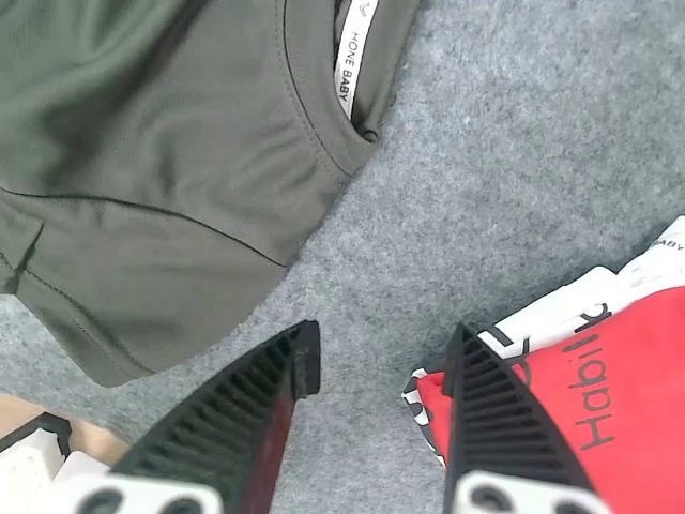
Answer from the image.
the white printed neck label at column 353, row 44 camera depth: 197 millimetres
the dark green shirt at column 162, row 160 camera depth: 213 millimetres
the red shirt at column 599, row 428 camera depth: 222 millimetres
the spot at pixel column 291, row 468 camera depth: 273 millimetres
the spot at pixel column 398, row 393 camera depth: 263 millimetres
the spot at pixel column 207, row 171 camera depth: 216 millimetres
